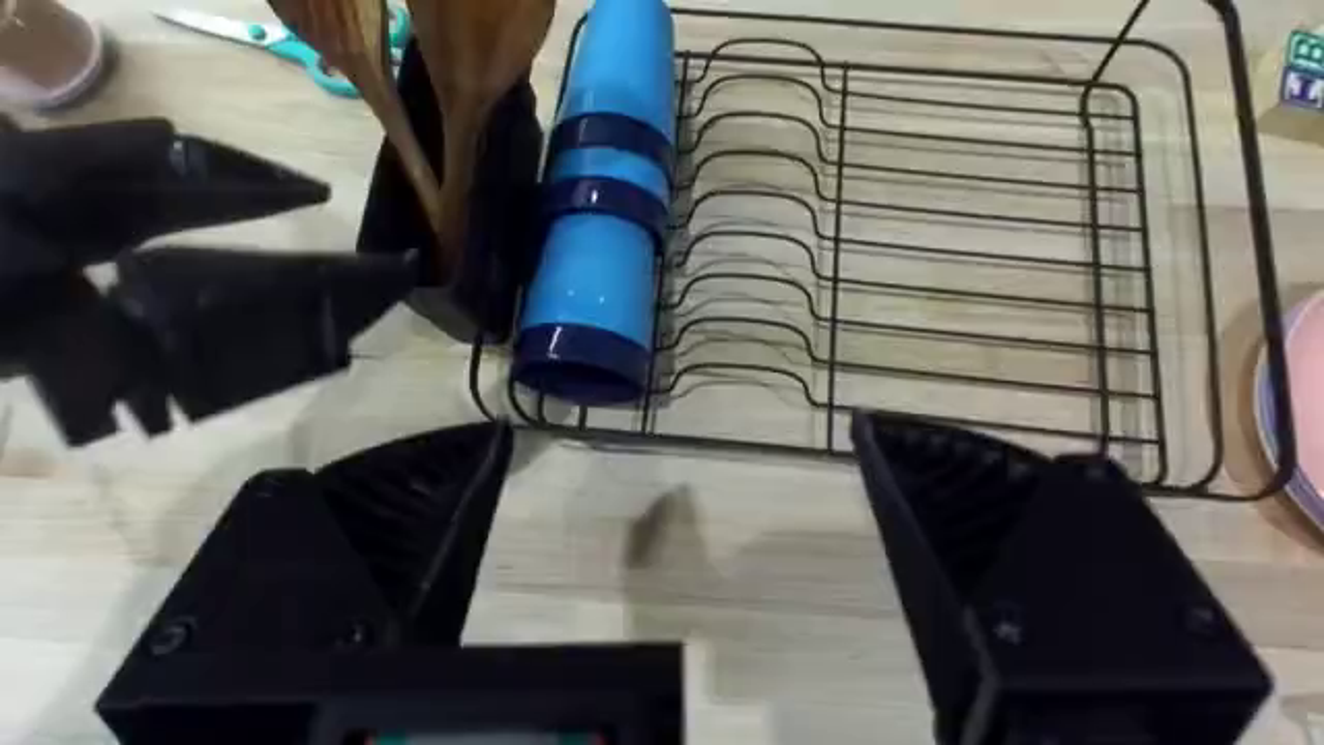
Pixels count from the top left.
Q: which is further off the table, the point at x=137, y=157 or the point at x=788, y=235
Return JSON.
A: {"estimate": "point at x=137, y=157"}
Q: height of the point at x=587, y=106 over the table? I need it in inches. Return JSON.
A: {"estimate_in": 3.6}
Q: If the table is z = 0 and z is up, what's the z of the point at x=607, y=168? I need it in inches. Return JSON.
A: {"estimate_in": 3.7}
